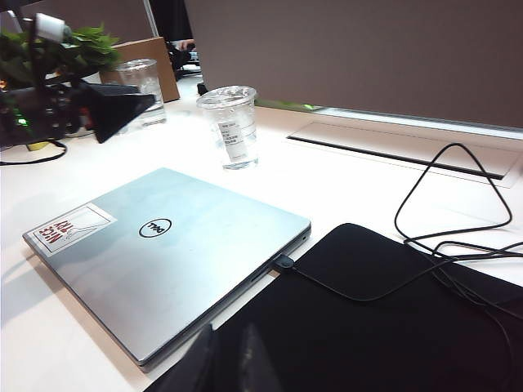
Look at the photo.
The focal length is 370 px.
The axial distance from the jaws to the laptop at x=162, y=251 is 26 centimetres.
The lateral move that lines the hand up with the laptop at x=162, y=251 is 11 centimetres left.
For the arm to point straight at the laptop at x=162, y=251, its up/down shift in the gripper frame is 19 centimetres down.
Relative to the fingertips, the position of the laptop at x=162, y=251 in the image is higher.
